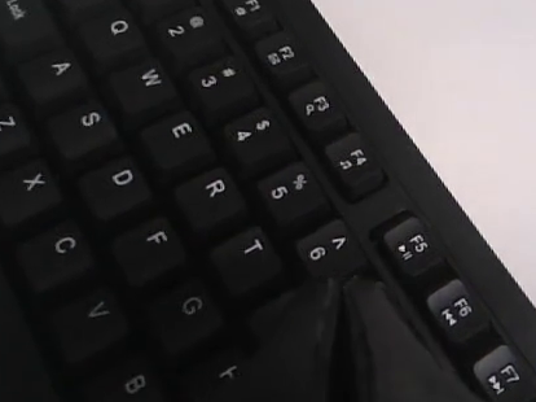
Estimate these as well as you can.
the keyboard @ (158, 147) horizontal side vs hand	left
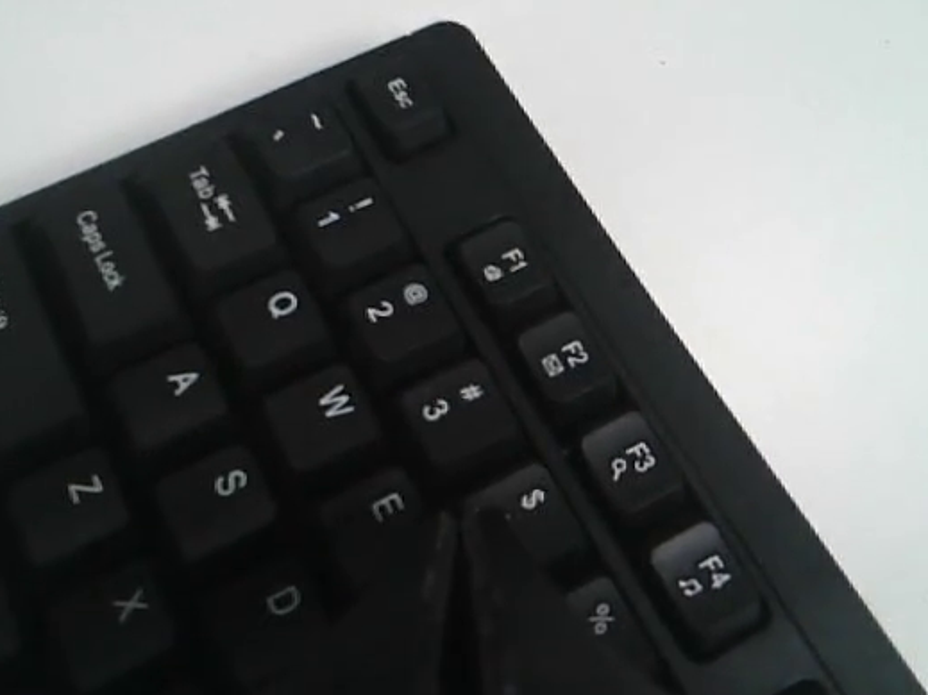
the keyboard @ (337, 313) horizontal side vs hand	left
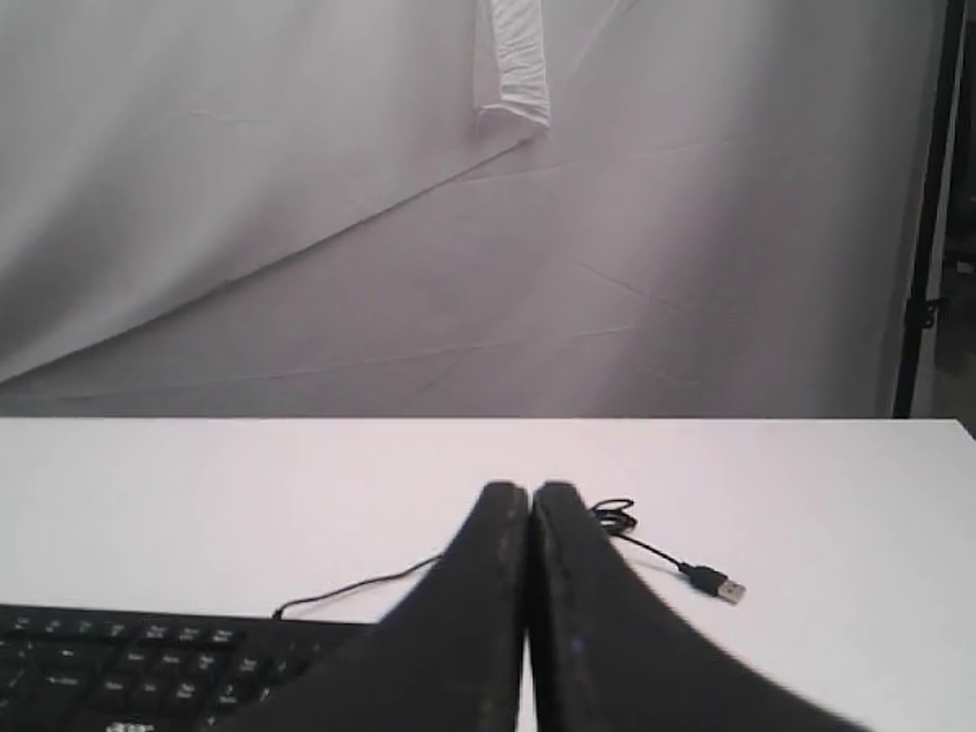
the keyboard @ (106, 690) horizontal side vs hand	left
